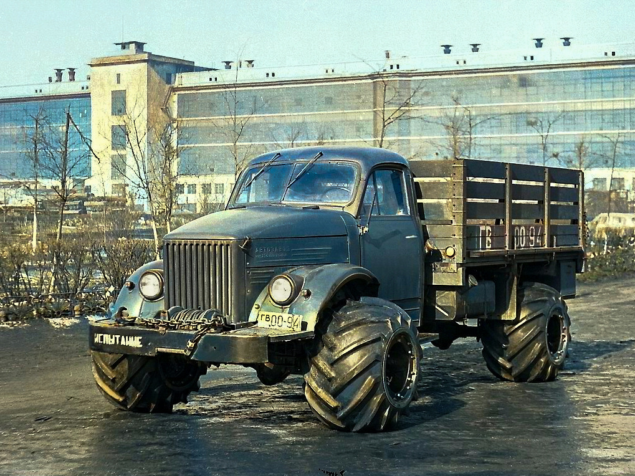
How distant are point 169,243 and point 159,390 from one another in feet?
4.84

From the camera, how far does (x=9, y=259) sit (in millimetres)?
19564

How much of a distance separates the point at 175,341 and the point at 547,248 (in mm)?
5699

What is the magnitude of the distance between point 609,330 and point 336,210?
9480 millimetres

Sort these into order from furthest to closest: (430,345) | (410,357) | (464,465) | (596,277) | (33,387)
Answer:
(596,277), (430,345), (33,387), (410,357), (464,465)

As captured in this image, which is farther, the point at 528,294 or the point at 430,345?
the point at 430,345

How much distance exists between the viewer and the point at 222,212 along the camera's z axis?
10.4 meters

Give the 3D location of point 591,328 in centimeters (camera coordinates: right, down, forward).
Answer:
(464, 152, 1901)

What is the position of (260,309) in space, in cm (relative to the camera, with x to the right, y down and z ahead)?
(-47, 60, 939)

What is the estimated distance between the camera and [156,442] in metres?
8.99

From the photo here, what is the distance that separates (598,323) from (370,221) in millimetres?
10272

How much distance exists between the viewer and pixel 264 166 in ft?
37.3

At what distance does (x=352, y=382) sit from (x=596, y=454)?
1979 mm

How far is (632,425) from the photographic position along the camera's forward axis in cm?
987

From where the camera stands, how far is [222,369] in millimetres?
13563

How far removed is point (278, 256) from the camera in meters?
9.65

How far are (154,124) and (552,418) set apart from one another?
35699 mm

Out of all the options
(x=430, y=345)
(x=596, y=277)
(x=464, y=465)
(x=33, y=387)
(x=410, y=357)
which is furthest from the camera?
(x=596, y=277)

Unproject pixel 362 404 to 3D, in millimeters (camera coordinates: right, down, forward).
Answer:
(369, 1354, 9125)

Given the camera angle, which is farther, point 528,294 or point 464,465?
point 528,294

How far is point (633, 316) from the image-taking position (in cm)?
2112

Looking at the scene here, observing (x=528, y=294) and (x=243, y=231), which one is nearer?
(x=243, y=231)

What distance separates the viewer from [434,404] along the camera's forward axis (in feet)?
36.2
